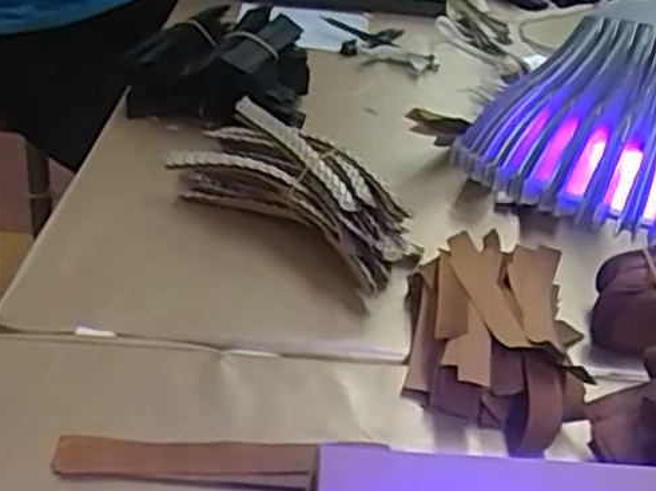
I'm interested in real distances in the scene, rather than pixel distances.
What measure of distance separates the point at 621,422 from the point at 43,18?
82.6 centimetres

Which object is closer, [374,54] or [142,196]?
[142,196]

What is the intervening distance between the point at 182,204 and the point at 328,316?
15.6 centimetres

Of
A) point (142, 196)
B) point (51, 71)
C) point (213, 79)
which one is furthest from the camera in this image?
point (51, 71)

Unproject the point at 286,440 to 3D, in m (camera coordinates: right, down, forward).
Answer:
(-0.022, 0.103, 0.442)

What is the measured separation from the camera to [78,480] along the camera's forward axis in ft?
1.36

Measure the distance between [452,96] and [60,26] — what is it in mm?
499

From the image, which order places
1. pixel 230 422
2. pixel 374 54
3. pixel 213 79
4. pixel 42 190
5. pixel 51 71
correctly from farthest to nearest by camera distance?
pixel 42 190 > pixel 51 71 > pixel 374 54 > pixel 213 79 > pixel 230 422

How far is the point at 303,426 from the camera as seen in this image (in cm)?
45.0

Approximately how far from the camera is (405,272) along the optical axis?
55.6cm

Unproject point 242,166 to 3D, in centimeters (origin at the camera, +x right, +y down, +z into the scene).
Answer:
(-6.0, -5.5, 58.6)

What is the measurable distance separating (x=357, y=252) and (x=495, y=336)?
0.380ft

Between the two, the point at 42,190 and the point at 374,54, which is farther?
the point at 42,190

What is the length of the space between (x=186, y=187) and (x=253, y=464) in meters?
0.26

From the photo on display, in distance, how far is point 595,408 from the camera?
0.44 m

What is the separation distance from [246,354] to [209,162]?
168mm

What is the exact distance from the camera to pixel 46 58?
1012 mm

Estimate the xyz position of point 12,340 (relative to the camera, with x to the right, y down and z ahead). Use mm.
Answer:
(-180, 55, 486)

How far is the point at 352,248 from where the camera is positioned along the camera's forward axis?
0.54m

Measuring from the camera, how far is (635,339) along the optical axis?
510 mm

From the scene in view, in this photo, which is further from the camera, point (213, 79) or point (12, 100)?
point (12, 100)

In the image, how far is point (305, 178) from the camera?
0.57m

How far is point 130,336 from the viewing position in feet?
1.63
